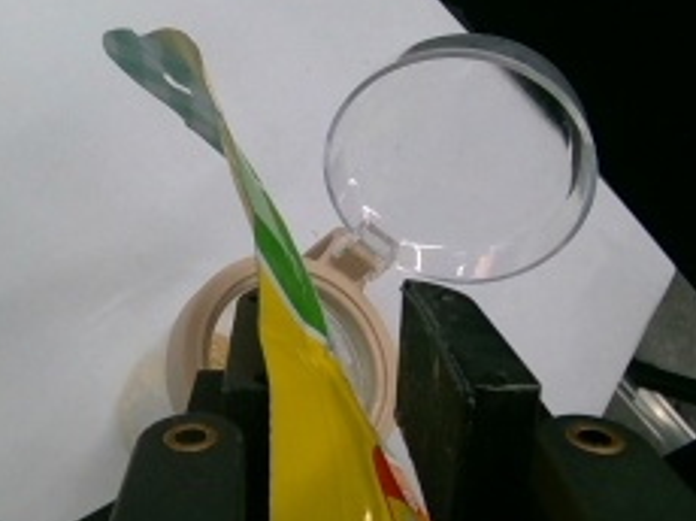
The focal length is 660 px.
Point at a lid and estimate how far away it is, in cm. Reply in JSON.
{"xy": [461, 149], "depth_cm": 19.6}
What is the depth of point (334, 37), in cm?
40.1
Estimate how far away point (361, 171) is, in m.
0.21
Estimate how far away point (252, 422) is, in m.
0.09
